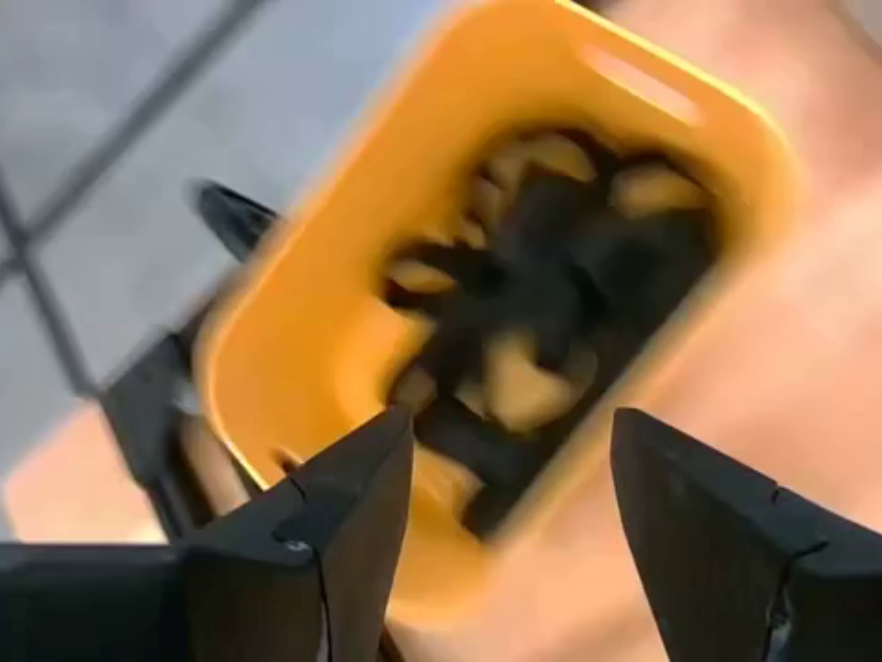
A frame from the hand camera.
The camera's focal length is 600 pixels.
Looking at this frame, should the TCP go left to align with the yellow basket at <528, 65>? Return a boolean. False
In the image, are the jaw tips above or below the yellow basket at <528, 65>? Below
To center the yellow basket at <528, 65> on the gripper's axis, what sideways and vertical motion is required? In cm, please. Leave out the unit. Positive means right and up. 1.7, 7.6
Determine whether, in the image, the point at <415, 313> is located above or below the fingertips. Above
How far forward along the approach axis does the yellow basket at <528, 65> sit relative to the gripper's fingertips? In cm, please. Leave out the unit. 15.7
